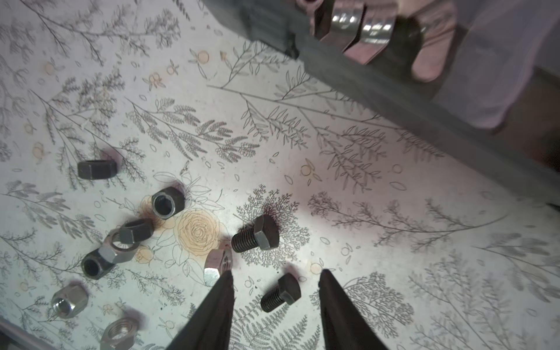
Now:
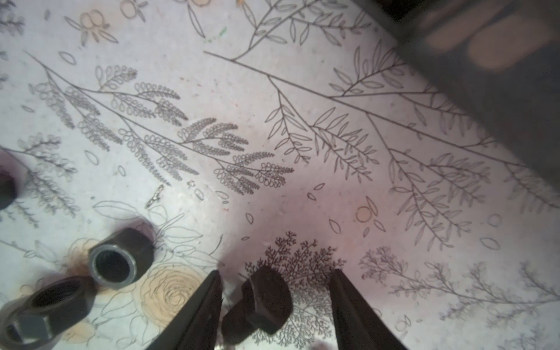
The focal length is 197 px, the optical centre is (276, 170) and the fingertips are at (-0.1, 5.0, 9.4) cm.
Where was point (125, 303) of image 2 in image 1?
[169, 236]
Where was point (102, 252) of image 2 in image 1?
[158, 197]
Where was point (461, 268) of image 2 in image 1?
[381, 205]
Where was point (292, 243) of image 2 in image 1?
[263, 192]
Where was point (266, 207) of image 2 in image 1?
[245, 170]
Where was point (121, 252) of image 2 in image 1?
[167, 196]
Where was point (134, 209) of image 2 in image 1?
[174, 176]
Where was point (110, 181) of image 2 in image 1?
[162, 160]
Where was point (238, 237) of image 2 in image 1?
[231, 189]
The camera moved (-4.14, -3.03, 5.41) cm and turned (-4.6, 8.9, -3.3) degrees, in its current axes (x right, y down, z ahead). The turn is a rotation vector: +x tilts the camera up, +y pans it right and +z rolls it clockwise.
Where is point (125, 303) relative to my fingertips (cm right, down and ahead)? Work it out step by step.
Match in image 1: (169, 236)
Lens distortion: small
Corrected for the turn = (169, 236) rotated by (4.6, -8.9, 3.3) degrees = (125, 217)
Disparity in y = 217 − 303 = -86 px
Pixels from centre = 217 − 170 = 47 px
Depth = (focal length × move down − pixels from centre × move ahead) ÷ disparity = (197 × (-3.03) − 47 × 5.41) ÷ (-86) = (-596.91 − 254.27) ÷ (-86) = -851.18 ÷ (-86) = 9.9 cm
Right of the camera ≈ -7.6 cm
Down from the camera ≈ 6.3 cm
From the fingertips = (right, down, depth) − fingertips = (-7.6, 6.3, 9.9) − (-0.1, 5.0, 9.4) = (-7.5, 1.3, 0.5) cm
If I closed now, would that point be between the fingertips? no
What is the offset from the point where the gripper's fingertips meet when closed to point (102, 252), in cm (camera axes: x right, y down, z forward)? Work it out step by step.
Match in image 1: (158, 197)
Lens distortion: small
Corrected for the turn = (158, 197) rotated by (4.6, -8.9, 3.3) degrees = (112, 175)
Disparity in y = 175 − 252 = -77 px
Pixels from centre = 175 − 170 = 5 px
Depth = (focal length × move down − pixels from centre × move ahead) ÷ disparity = (197 × (-3.03) − 5 × 5.41) ÷ (-77) = (-596.91 − 27.05) ÷ (-77) = -623.96 ÷ (-77) = 8.1 cm
Right of the camera ≈ -7.2 cm
Down from the camera ≈ 3.2 cm
From the fingertips = (right, down, depth) − fingertips = (-7.2, 3.2, 8.1) − (-0.1, 5.0, 9.4) = (-7.1, -1.8, -1.3) cm
If I closed now, would that point be between the fingertips? no
